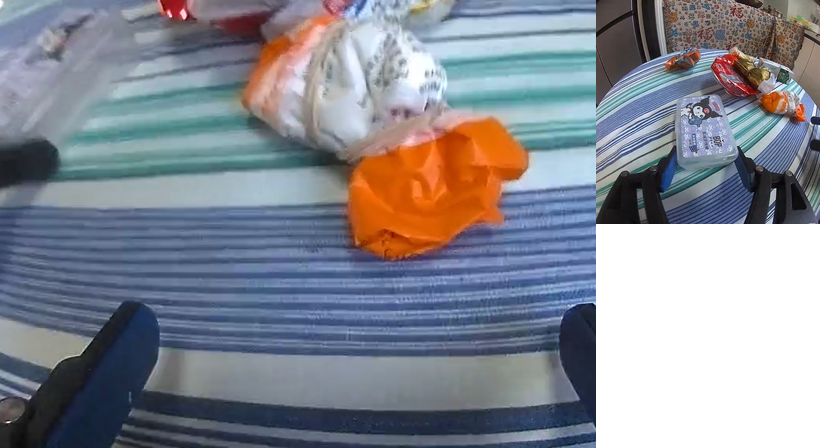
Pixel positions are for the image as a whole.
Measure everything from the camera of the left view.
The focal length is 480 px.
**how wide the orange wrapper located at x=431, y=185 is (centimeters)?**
2.7 cm

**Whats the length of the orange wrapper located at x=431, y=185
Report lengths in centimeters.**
Somewhere around 5.2 cm.

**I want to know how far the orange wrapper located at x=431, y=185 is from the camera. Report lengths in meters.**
Around 0.124 m.

